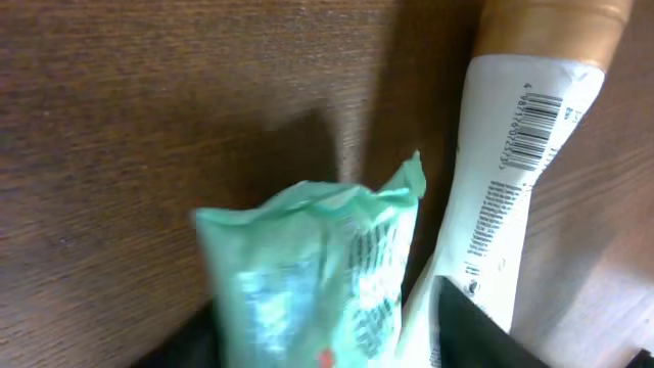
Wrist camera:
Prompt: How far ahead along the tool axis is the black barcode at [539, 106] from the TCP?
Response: 4.4 cm.

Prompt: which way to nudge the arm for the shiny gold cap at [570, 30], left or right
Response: Right.

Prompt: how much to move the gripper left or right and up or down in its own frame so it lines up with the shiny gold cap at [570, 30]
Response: 8.1 cm to the right, 7.0 cm up.

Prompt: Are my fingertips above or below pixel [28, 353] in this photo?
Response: Above.

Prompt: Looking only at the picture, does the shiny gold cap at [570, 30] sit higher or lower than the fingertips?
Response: Higher.

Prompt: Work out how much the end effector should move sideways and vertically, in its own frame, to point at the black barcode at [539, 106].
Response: 7.4 cm to the right, 4.6 cm up.

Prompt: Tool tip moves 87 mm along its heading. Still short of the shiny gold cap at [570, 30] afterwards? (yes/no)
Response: No.

